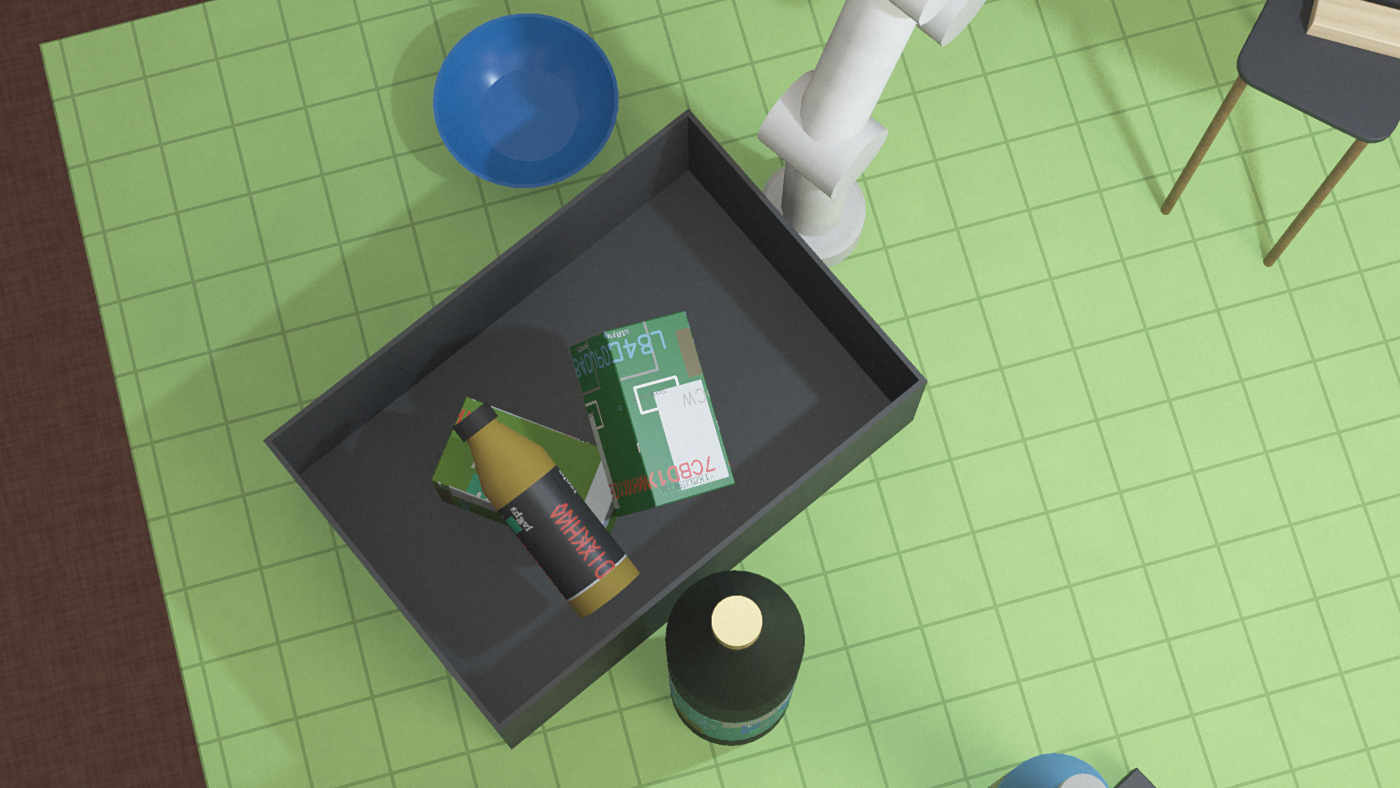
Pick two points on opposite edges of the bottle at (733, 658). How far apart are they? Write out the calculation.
Real size ≈ 8.4 cm
Edges: (667, 658), (802, 658)
Size in pixels = 802 - 667 = 135 px
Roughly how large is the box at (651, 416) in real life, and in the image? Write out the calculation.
Real size ≈ 12.3 cm
Edges: (625, 326), (676, 500)
Size in pixels = √((676 - 625)² + (500 - 326)²) = 181 px
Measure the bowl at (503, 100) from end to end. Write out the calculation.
Real size ≈ 13.9 cm
Edges: (433, 100), (618, 100)
Size in pixels = 618 - 433 = 185 px
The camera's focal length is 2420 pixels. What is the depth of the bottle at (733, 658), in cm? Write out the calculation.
Distance = focal length × real size / size in pixels = 2420 × 8.4 / 135 = 150.6 cm
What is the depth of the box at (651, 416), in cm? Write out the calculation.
Distance = focal length × real size / size in pixels = 2420 × 12.3 / 181 = 164.5 cm
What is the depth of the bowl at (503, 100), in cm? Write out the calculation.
Distance = focal length × real size / size in pixels = 2420 × 13.9 / 185 = 181.8 cm
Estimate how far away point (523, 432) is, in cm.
171.0
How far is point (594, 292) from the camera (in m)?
1.813
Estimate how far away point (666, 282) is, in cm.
181.5
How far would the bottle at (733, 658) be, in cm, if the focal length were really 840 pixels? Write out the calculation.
Distance = focal length × real size / size in pixels = 840 × 8.4 / 135 = 52.3 cm
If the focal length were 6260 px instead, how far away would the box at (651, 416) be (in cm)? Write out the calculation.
Distance = focal length × real size / size in pixels = 6260 × 12.3 / 181 = 425.4 cm
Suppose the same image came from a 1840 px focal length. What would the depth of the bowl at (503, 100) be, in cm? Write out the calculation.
Distance = focal length × real size / size in pixels = 1840 × 13.9 / 185 = 138.2 cm
